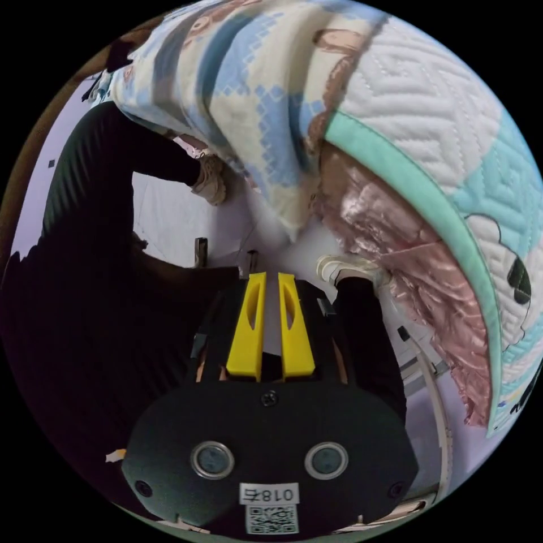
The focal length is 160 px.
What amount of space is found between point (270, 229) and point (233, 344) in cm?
59.1

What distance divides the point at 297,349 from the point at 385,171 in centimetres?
10.1

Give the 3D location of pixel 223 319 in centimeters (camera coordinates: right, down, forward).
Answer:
(-2.6, 2.2, 7.9)

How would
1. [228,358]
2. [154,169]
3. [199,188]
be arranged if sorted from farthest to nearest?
[199,188] → [154,169] → [228,358]

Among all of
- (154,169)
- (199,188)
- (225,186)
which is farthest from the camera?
(225,186)

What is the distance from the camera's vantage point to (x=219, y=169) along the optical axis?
1.787 feet

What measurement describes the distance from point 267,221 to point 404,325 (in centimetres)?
73.8

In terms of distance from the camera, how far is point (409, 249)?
0.110 meters

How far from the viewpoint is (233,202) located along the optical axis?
24.91 inches

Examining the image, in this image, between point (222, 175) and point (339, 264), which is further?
point (222, 175)

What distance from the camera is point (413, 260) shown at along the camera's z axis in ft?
0.380

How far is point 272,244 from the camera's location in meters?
0.633

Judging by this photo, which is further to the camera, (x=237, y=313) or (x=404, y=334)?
(x=404, y=334)

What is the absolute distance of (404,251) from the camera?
0.123m

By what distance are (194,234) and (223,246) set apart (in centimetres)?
19.5

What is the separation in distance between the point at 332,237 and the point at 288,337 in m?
0.536

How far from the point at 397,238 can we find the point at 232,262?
67.2 cm

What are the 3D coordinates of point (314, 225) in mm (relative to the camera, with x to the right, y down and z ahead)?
(150, -184, 552)

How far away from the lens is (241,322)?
0.078 m

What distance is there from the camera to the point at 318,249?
57.1 centimetres

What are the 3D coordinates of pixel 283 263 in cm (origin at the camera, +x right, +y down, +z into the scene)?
(4.1, -5.2, 64.0)

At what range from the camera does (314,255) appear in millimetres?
584

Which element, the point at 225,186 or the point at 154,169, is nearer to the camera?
the point at 154,169
